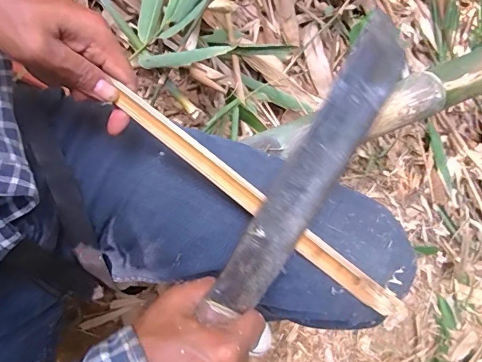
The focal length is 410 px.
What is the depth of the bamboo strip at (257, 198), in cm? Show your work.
Opposite edges: (117, 94), (401, 316)
Physical span ≈ 28.2 cm
Span in pixels = √((401 - 117)² + (316 - 94)²) = 360 px
Depth = focal length · physical span / span in pixels = 410 · 28.2 / 360 = 32.1 cm
